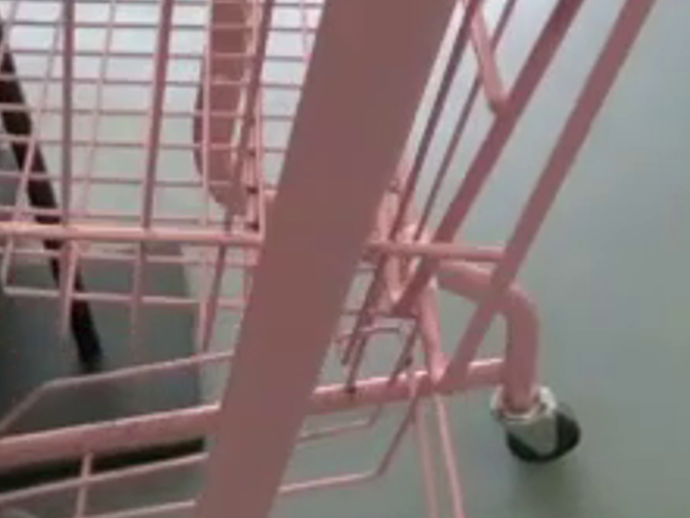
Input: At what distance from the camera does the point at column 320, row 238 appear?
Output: 10.0 inches
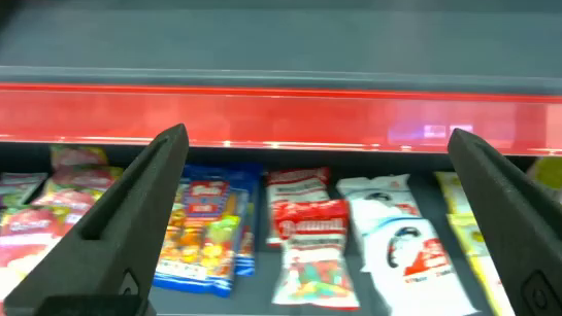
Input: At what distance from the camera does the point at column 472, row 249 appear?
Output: 18.7 inches
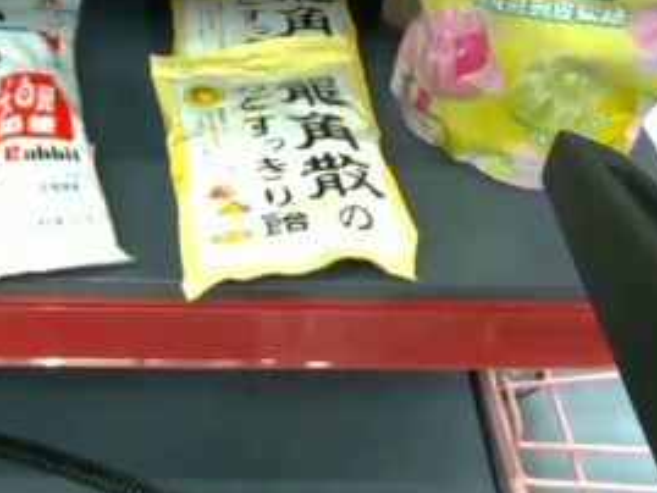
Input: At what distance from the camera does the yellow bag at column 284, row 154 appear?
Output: 15.7 inches
